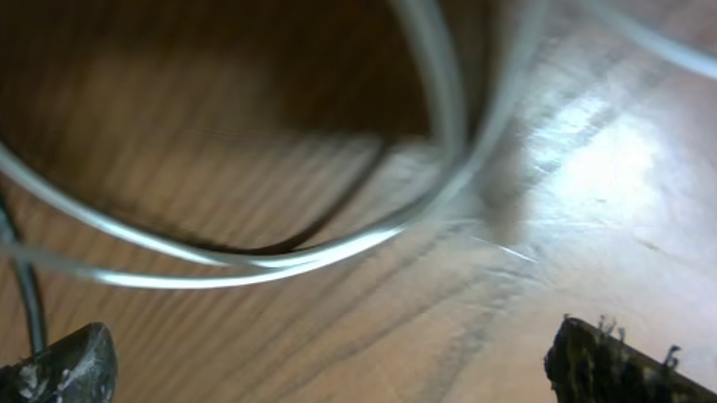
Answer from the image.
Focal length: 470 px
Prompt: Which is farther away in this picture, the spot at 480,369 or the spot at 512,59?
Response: The spot at 480,369.

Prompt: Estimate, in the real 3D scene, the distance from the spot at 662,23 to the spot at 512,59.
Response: 26 millimeters.

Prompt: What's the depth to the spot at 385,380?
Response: 147 millimeters.

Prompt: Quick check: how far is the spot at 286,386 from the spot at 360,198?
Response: 77 millimeters.

